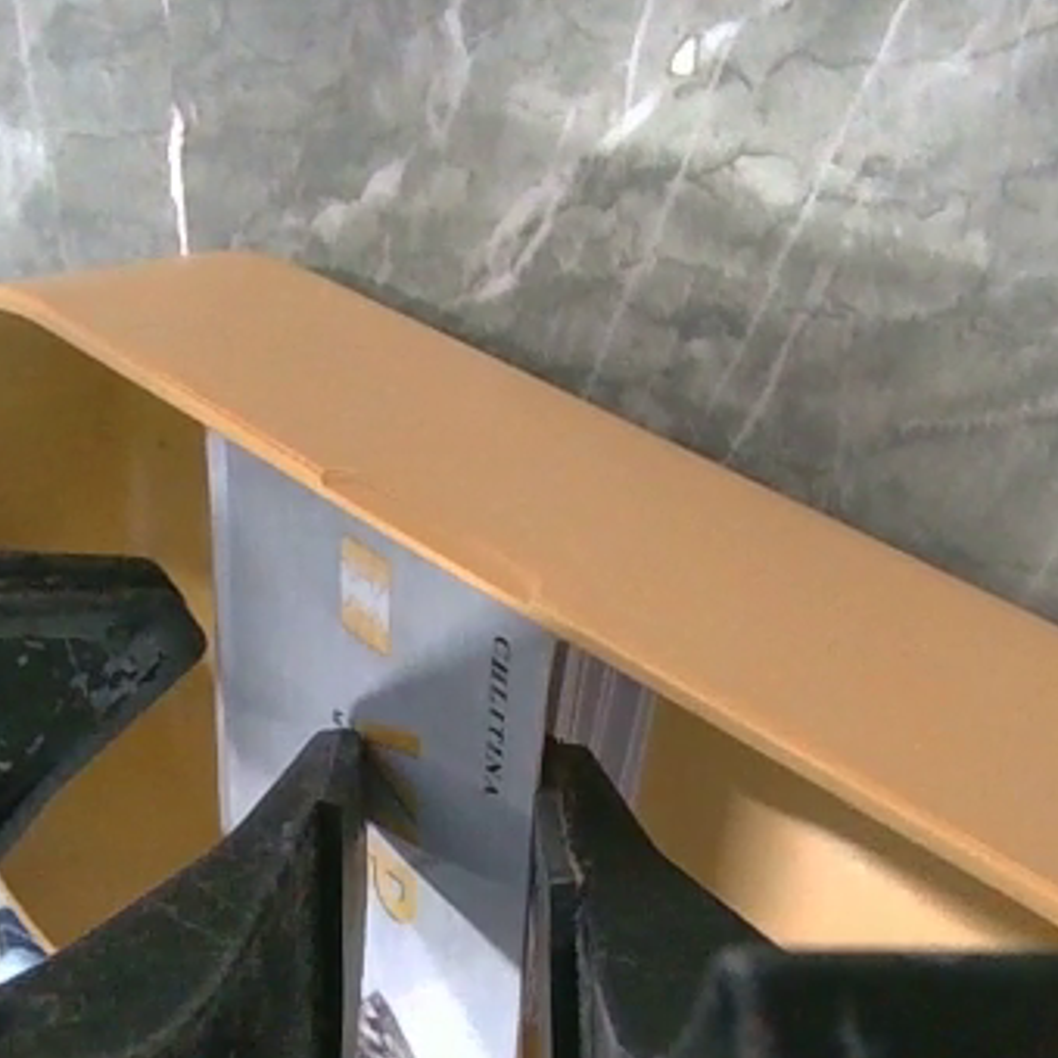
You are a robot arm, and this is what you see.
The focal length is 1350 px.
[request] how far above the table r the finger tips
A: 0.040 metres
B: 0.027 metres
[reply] B
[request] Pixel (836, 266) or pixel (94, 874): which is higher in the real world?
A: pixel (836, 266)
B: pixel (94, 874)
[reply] B
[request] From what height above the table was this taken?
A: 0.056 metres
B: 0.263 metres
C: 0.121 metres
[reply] C
